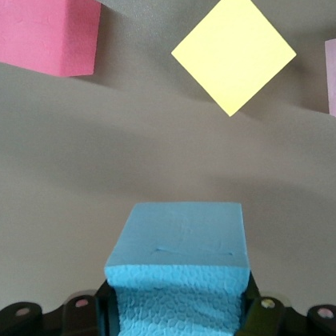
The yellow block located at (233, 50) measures 60 millimetres across.
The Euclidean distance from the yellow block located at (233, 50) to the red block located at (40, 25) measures 135 millimetres.
